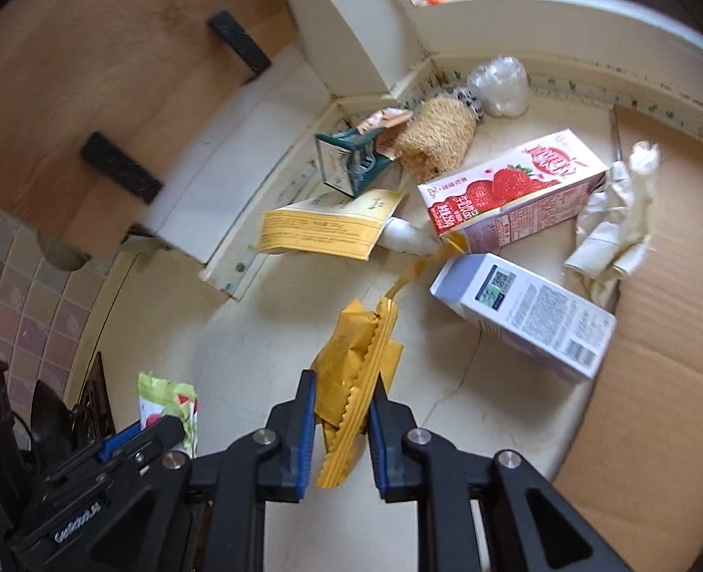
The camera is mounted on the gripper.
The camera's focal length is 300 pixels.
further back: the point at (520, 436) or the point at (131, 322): point at (131, 322)
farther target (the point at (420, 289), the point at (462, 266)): point at (420, 289)
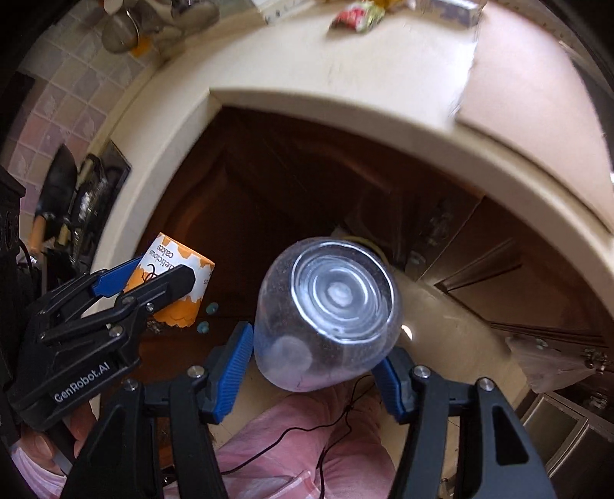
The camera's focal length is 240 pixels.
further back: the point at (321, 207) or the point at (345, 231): point at (345, 231)
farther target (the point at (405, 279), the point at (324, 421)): point at (405, 279)
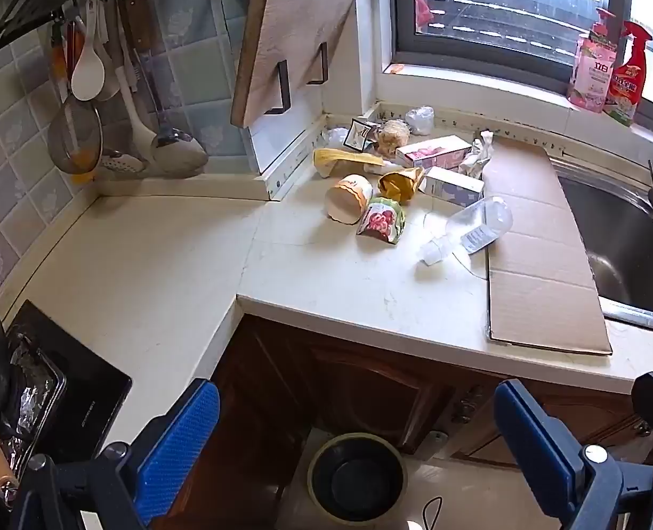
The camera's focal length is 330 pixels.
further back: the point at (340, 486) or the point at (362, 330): point at (340, 486)
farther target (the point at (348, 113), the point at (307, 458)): point at (307, 458)
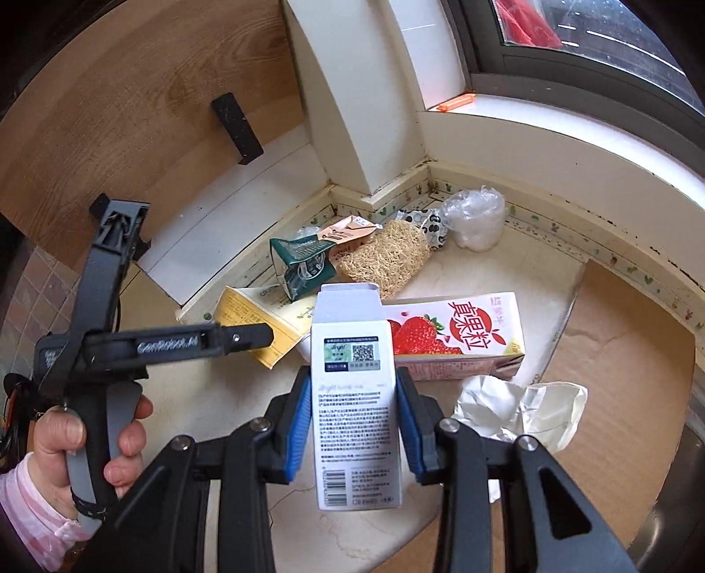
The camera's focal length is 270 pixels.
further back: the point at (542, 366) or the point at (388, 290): point at (388, 290)
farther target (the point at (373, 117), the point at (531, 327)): point at (373, 117)
